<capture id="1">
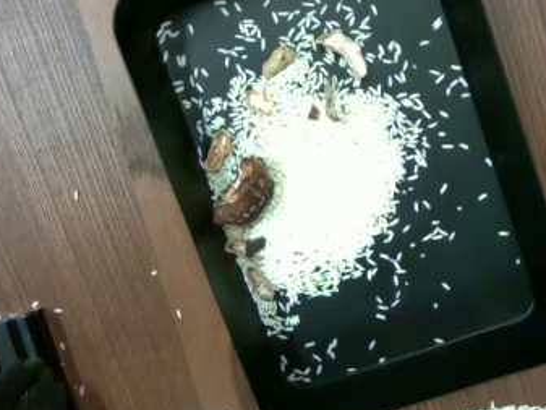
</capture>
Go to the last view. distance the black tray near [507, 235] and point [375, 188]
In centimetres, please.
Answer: Best guess: 8.6 centimetres.
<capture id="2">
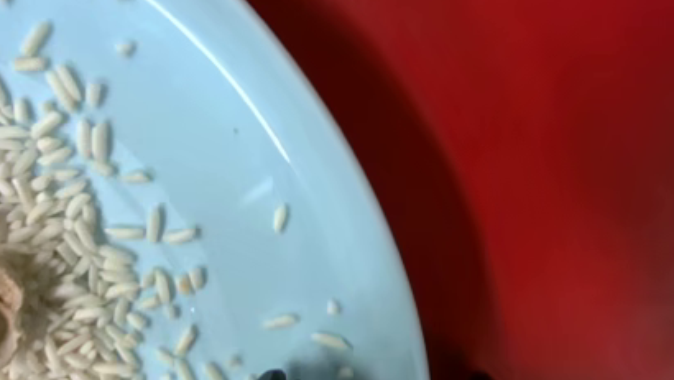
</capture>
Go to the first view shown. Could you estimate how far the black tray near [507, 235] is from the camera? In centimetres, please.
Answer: The camera is 30.8 centimetres from the black tray near [507, 235].
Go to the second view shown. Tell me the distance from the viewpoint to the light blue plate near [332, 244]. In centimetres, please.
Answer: Somewhere near 8.9 centimetres.
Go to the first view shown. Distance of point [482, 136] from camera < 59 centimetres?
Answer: yes
